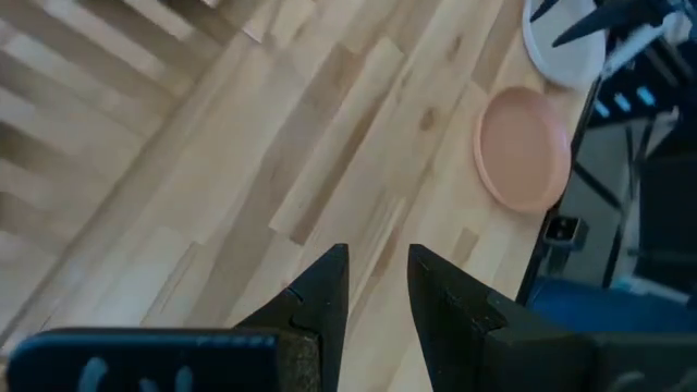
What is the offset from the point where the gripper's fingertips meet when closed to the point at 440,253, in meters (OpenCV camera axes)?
(0.106, 0.051, 0.348)

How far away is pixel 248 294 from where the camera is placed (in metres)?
0.357

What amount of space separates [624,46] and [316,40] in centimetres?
57.0

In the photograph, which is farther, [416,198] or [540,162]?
[540,162]

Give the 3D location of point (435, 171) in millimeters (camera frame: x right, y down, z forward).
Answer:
(110, -37, 463)

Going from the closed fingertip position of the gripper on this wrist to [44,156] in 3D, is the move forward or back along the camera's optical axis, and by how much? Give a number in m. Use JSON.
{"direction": "forward", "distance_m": 0.055}

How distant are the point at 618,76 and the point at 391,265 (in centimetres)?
67.6

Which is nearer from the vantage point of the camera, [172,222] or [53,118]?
[53,118]

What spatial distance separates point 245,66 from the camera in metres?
0.372

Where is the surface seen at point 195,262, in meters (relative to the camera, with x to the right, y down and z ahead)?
(-0.150, 0.061, 0.339)

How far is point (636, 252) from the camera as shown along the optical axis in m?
2.097

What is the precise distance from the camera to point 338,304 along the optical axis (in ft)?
0.239

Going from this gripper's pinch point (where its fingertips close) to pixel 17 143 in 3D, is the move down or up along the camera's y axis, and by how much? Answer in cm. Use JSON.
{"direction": "up", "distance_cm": 4.5}

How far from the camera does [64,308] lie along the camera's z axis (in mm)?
295

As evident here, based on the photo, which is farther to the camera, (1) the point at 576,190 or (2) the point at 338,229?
(1) the point at 576,190

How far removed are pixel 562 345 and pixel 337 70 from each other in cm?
41.2

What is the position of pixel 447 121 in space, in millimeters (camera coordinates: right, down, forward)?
(130, -106, 477)

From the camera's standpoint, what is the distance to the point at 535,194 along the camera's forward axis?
53.8 cm

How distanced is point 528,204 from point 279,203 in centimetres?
37.8

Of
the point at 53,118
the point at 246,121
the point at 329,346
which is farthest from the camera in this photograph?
the point at 246,121

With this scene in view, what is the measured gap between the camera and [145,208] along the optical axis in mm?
325

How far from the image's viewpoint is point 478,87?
50.6 centimetres

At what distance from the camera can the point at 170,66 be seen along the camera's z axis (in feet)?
0.619

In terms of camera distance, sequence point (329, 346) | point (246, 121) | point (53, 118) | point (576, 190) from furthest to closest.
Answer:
1. point (576, 190)
2. point (246, 121)
3. point (53, 118)
4. point (329, 346)

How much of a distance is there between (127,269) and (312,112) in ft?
0.788

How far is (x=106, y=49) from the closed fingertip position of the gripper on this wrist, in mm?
179

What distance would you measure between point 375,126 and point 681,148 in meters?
2.525
